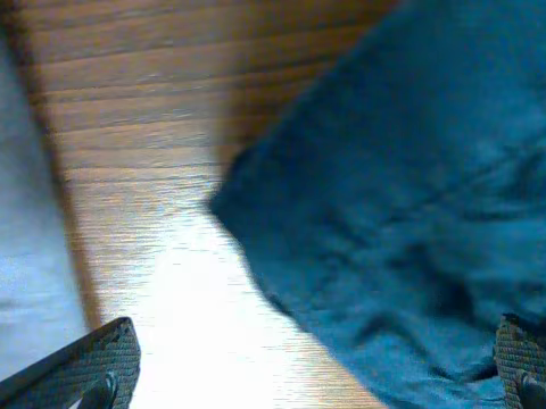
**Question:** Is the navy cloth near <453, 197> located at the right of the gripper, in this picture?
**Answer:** Yes

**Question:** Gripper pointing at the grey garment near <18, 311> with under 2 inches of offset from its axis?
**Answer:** No

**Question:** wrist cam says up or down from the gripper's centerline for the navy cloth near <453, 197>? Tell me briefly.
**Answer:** The answer is up.

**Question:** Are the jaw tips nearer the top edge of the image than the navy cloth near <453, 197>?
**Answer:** No.

